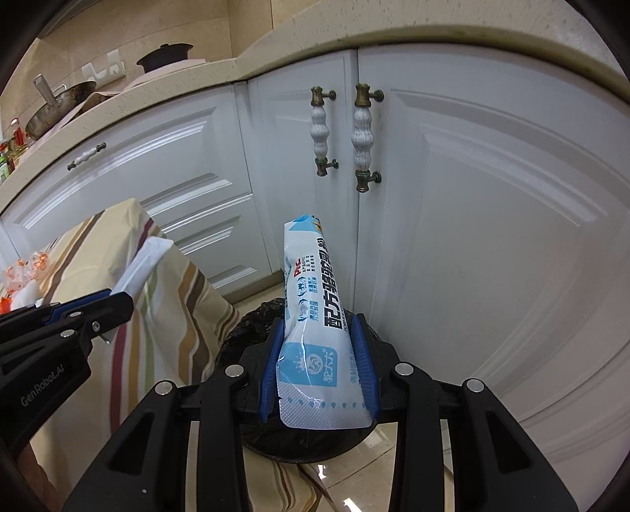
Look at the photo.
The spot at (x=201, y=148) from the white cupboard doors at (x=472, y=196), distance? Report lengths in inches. About 22.7 inches
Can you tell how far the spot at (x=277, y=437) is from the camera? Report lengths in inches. About 11.5 inches
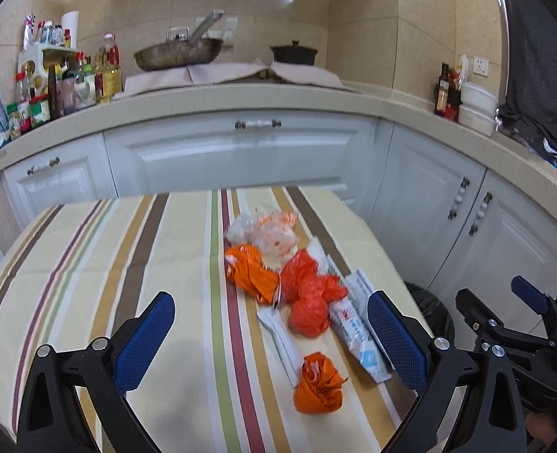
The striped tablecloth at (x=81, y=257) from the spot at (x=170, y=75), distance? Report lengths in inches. About 21.7 inches
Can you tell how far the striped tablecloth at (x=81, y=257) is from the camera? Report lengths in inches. About 11.5 inches
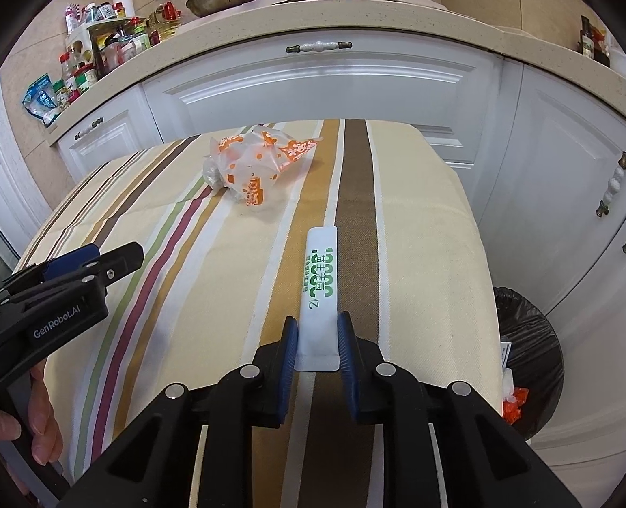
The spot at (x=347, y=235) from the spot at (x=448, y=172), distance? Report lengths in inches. About 5.8 inches
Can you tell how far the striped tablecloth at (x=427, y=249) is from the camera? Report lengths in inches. About 6.0 inches
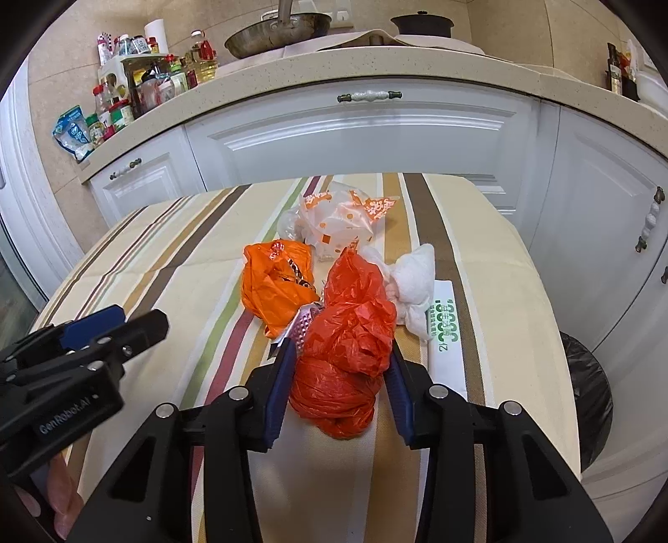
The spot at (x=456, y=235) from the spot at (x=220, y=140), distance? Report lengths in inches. About 19.4 inches
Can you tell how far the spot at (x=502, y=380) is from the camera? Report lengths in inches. About 4.8 inches
